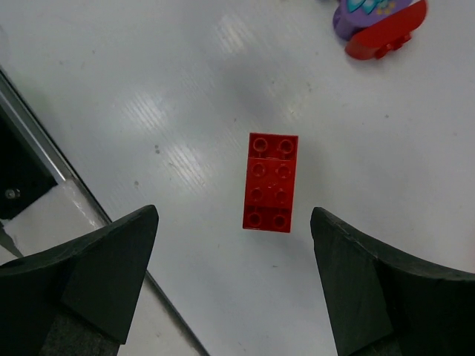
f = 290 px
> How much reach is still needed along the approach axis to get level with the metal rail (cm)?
14.3cm
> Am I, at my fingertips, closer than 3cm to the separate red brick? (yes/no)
no
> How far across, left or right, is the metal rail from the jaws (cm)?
left: 21.1cm
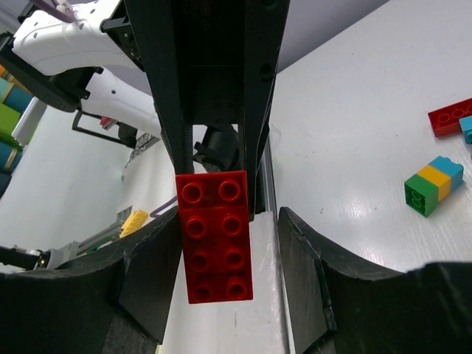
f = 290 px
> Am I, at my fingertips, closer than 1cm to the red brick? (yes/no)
no
